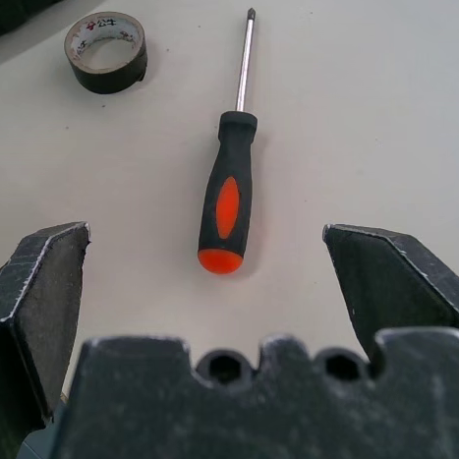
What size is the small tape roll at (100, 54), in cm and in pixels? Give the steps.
Real size ≈ 4.8 cm
Opposite edges: (71, 66), (144, 37)
Apparent size = √((144 - 71)² + (66 - 37)²) = 79 px
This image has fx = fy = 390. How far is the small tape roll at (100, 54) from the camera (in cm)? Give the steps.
Depth = focal length · real size / apparent size = 390 · 4.8 / 79 = 23.7 cm
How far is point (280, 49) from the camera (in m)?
0.246
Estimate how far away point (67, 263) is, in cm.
8.3
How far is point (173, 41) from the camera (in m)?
0.255
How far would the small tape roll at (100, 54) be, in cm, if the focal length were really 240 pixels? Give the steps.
Depth = focal length · real size / apparent size = 240 · 4.8 / 79 = 14.6 cm
